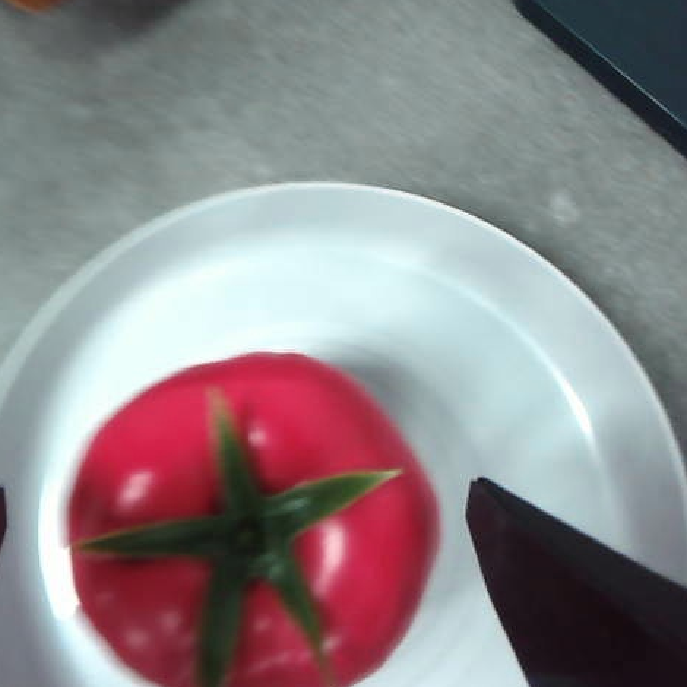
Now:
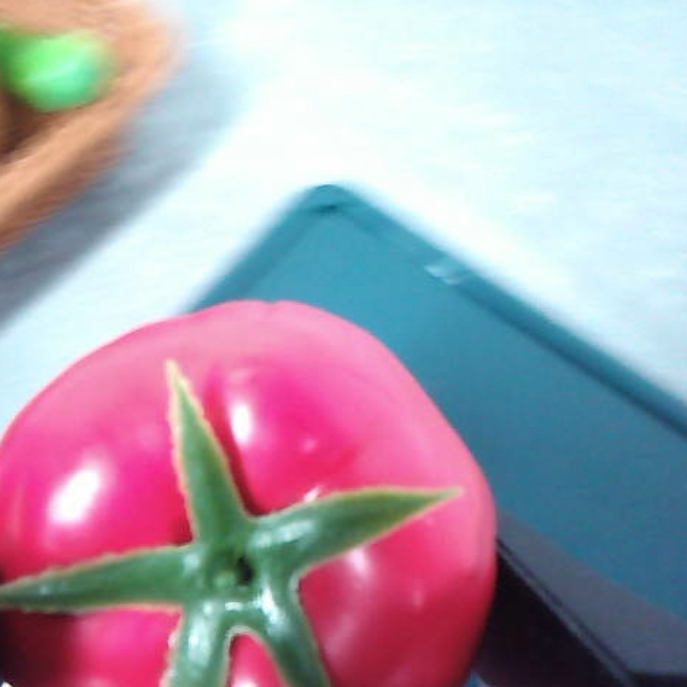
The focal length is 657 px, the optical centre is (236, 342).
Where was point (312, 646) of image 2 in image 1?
moved
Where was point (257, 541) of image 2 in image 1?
moved
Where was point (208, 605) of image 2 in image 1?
moved
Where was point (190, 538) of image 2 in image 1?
moved
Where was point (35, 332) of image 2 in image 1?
out of view
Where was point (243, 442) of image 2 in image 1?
moved
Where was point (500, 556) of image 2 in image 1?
on the gripper
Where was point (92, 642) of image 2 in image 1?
moved
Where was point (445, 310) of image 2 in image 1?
out of view
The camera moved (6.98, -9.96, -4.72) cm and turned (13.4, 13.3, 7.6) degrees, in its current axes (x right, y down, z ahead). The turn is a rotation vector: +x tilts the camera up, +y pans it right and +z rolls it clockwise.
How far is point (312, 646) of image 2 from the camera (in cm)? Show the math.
In image 1: it moved, so can't triangulate
Depth ≈ 7.3 cm
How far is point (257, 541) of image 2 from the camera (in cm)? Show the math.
In image 1: it moved, so can't triangulate
Depth ≈ 7.6 cm
